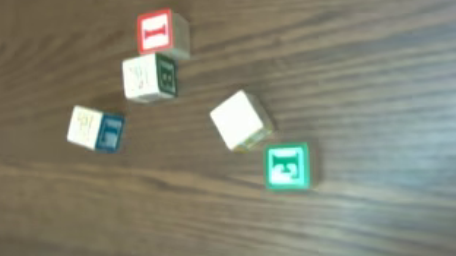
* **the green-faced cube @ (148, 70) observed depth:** 35.8 centimetres
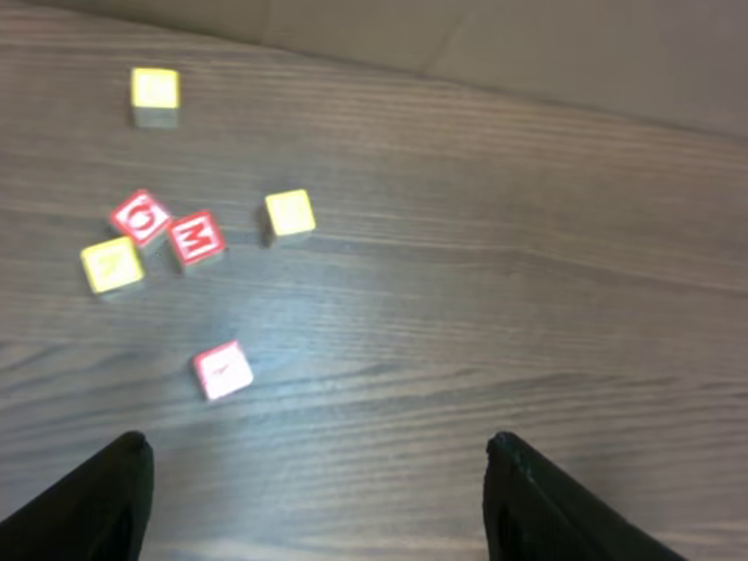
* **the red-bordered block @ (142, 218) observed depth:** 32.8 centimetres
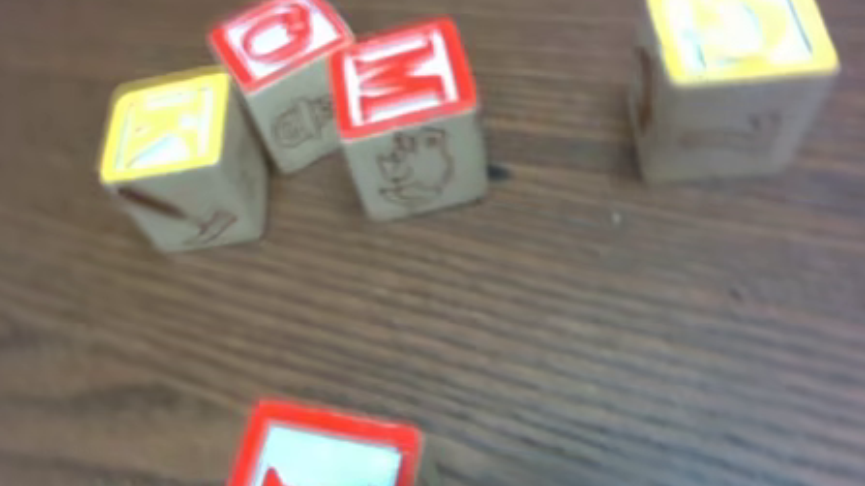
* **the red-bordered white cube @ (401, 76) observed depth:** 13.7 centimetres
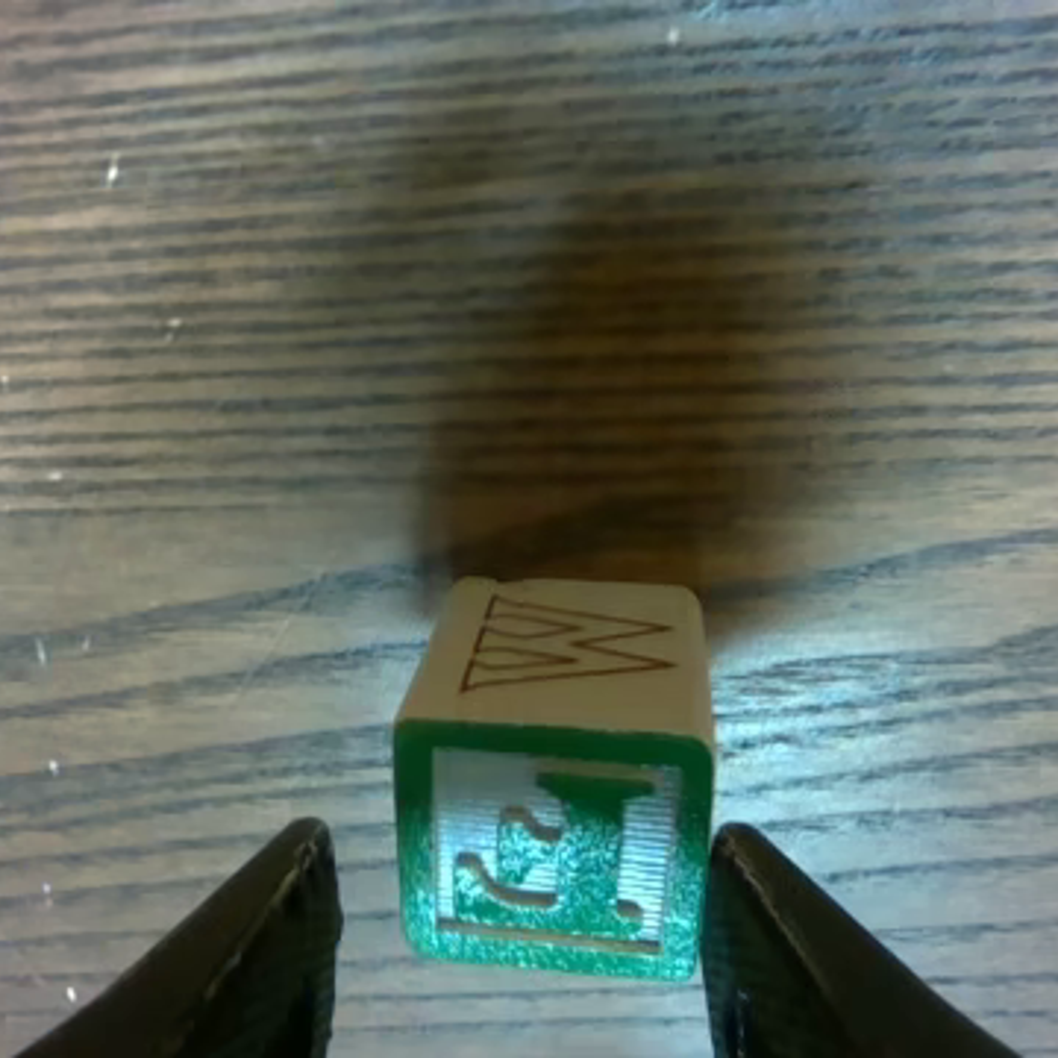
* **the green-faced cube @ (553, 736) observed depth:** 8.7 centimetres
